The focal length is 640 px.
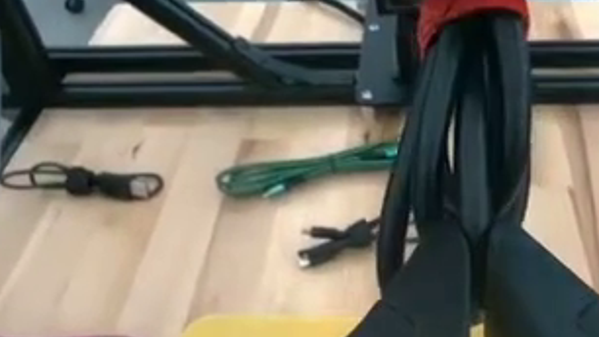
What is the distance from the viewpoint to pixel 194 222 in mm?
510

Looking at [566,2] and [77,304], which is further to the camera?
[566,2]

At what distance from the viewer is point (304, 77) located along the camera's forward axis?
1.920 ft

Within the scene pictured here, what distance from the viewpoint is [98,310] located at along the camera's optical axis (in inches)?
18.31

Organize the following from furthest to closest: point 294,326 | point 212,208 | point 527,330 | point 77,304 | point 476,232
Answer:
point 212,208, point 77,304, point 294,326, point 476,232, point 527,330

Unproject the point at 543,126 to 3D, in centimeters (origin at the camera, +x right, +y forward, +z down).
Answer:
(21.2, 52.7, -3.6)

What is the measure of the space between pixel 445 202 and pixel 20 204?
50.4 centimetres

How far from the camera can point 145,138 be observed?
590 millimetres

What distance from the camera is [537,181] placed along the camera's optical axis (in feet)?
1.589

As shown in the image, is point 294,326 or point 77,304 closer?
point 294,326

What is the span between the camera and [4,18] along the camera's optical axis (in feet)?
1.887

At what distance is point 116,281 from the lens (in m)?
0.481

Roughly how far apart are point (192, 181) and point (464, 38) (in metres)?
0.445

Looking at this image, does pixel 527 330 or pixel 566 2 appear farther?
pixel 566 2

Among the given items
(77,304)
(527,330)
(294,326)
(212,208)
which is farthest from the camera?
(212,208)

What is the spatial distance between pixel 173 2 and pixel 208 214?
180mm

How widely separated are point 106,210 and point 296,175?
5.94 inches

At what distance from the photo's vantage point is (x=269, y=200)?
1.683 ft

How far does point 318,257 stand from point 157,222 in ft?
0.443

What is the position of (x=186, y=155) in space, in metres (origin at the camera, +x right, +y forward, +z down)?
(-0.092, 0.565, -0.012)

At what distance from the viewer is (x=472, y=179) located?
0.349ft

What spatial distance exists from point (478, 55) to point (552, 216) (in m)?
0.383

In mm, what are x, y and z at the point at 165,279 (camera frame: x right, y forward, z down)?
(-91, 475, 77)
